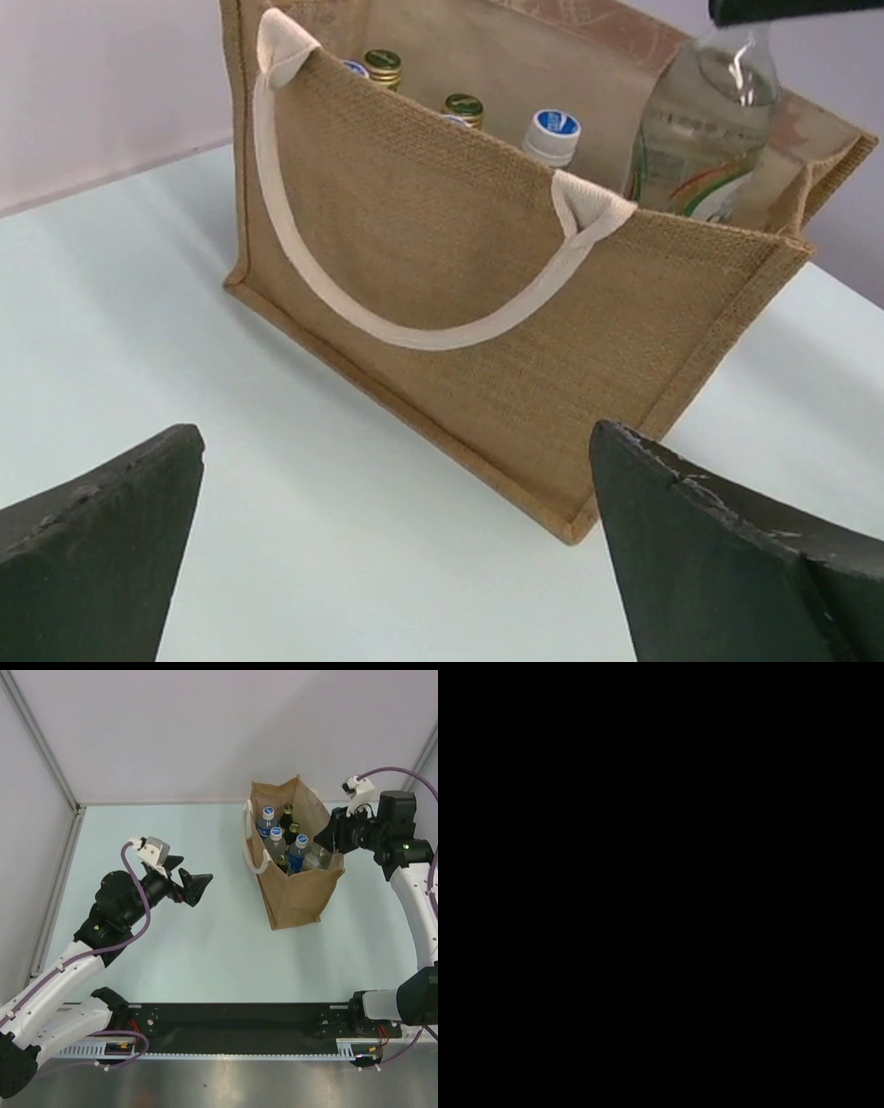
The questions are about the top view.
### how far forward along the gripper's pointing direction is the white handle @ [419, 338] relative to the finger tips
0.166 m.

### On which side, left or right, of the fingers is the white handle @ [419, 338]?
Right.

